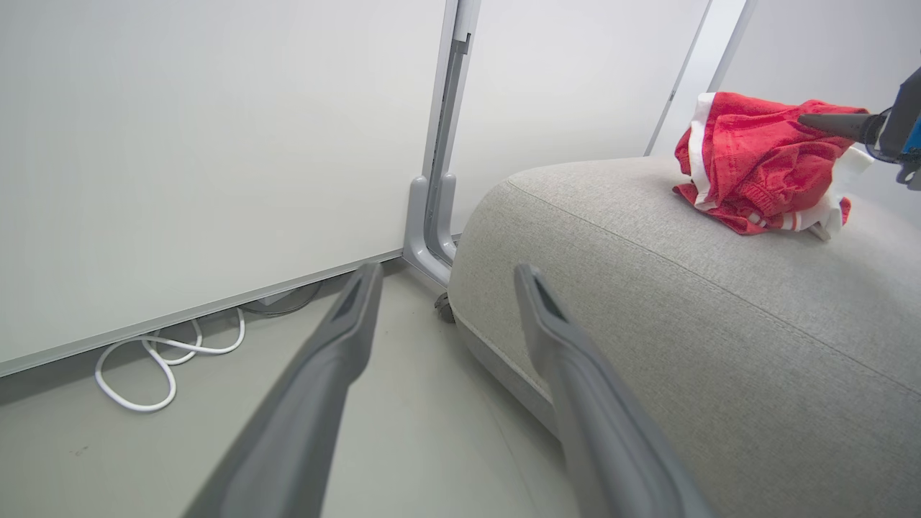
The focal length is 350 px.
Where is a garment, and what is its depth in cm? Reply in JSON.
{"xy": [756, 159], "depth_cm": 33.4}
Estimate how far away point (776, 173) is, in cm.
33.0
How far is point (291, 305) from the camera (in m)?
0.651
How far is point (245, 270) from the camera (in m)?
0.537
